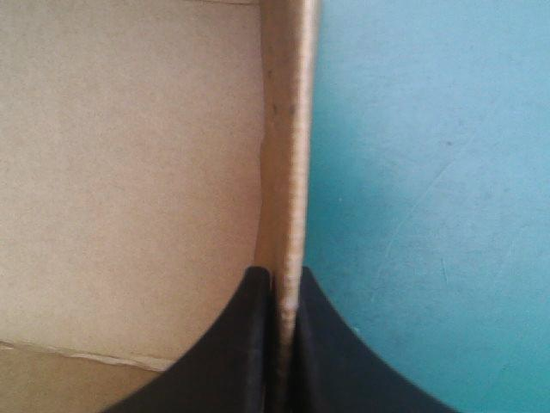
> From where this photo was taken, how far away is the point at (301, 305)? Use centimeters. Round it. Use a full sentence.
From the lens, the point at (301, 305) is about 10 cm away.
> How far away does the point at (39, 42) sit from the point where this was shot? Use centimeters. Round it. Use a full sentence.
In this image, the depth of the point at (39, 42) is roughly 18 cm.
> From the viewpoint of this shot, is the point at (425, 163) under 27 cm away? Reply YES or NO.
YES
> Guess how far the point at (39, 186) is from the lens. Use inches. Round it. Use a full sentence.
The depth of the point at (39, 186) is 8 in.
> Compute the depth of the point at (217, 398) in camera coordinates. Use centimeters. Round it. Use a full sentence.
Seen from the camera, the point at (217, 398) lies at a depth of 6 cm.
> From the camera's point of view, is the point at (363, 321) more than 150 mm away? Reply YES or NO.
YES
